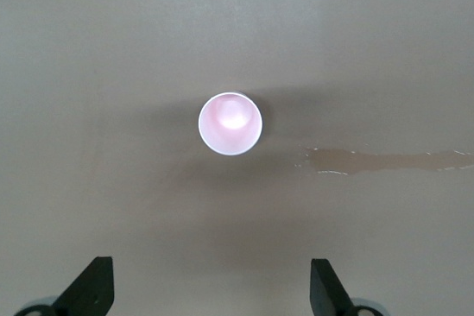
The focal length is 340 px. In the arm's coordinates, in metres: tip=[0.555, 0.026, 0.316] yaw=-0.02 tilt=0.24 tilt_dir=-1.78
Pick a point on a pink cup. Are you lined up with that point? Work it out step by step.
Pink cup: pixel (230, 123)
Where the gripper would land: (237, 112)
Gap right in the picture ≈ -0.010 m
Gap up in the picture ≈ -0.015 m
Picture right, in the arm's axes = (cos(yaw), sin(yaw)) = (cos(-0.02), sin(-0.02)) = (1.000, -0.020)
Picture up, in the arm's axes = (-sin(yaw), cos(yaw)) = (0.020, 1.000)
Move = gap right × picture right + gap up × picture up = -0.010 × (1.000, -0.020) + (-0.015) × (0.020, 1.000) = (-0.010, -0.015) m
New position = tip + move = (0.555, 0.026) + (-0.010, -0.015) = (0.545, 0.011) m
Length of the move = √((-0.010)² + (-0.015)²) = 0.018 m
Lined up (within 0.02 m)? 0.018 < 0.02, so yes
